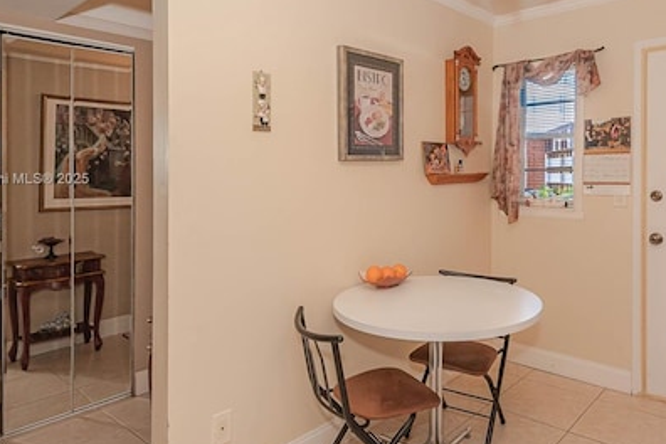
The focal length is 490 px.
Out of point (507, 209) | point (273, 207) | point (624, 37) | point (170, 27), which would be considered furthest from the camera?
point (507, 209)

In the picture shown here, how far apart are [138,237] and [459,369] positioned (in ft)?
7.28

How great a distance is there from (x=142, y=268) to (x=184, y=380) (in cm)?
156

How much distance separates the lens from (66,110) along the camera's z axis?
10.2ft

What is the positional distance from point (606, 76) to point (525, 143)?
27.3 inches

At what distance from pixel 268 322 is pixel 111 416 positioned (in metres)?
1.47

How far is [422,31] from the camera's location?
9.40 ft

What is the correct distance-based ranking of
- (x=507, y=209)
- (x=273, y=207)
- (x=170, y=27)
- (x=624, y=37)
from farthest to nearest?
(x=507, y=209) → (x=624, y=37) → (x=273, y=207) → (x=170, y=27)

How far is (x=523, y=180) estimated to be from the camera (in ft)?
10.8

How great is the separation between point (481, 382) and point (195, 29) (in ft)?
8.73

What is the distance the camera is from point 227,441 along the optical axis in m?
2.21

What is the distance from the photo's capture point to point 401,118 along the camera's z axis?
2.76 m

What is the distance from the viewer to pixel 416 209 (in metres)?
2.93

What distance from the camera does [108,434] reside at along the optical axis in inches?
116

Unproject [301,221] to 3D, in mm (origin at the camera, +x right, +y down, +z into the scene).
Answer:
(-129, -12, 2371)

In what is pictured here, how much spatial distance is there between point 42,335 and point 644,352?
3638 mm

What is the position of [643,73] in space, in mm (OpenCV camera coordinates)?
(1874, -897, 2621)

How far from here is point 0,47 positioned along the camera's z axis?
2.84 meters

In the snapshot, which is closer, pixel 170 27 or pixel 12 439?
pixel 170 27

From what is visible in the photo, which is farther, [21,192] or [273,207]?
[21,192]

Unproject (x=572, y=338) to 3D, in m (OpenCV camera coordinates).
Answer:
(1.61, 0.78, 3.13)

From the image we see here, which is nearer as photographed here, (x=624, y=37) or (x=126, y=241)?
(x=624, y=37)

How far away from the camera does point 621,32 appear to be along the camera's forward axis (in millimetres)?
2694
